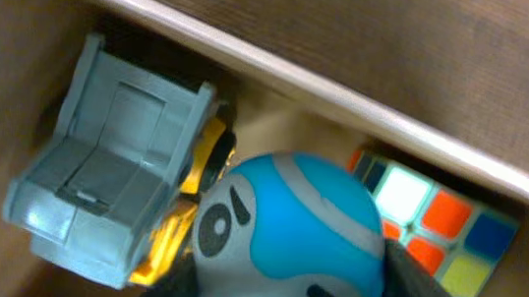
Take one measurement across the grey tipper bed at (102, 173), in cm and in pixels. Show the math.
Physical size ≈ 7.6 cm
Opposite edges: (56, 264), (153, 74)
Size in the image = √((153 − 56)² + (264 − 74)²) = 213 px
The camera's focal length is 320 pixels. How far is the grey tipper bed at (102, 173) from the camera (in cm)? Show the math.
Depth = focal length × physical size ÷ size in the image = 320 × 7.6 ÷ 213 = 11.4 cm
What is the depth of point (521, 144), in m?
0.172
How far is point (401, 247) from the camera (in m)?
0.084
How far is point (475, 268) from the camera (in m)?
0.121
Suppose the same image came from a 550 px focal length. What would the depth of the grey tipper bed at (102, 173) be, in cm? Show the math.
Depth = focal length × physical size ÷ size in the image = 550 × 7.6 ÷ 213 = 19.6 cm
